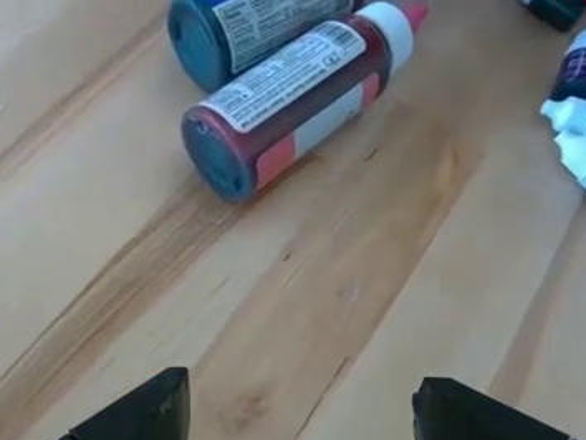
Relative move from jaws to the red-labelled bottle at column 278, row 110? left 0.3 cm, then up 5.4 cm, then forward 8.7 cm
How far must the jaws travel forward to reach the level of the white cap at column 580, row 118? about 13.8 cm
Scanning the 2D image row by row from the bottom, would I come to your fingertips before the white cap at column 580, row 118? yes
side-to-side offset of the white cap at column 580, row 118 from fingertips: right 12.4 cm
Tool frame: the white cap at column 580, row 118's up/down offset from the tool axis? up 5.1 cm
